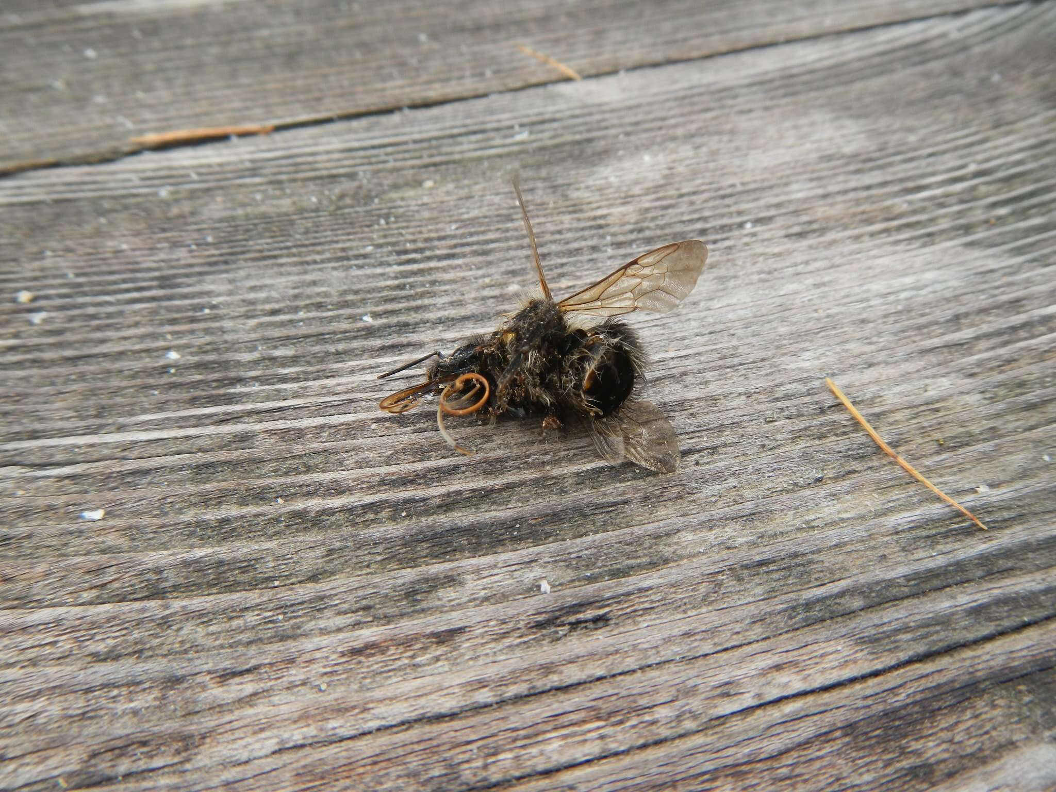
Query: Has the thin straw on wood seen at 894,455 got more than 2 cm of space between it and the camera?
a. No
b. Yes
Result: b
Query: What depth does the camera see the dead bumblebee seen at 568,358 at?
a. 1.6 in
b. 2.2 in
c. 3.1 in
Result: b
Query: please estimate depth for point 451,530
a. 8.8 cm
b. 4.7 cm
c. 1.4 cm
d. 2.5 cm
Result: b
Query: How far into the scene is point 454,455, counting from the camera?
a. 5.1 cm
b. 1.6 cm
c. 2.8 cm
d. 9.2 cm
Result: a
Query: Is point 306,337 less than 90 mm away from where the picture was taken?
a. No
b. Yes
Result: b
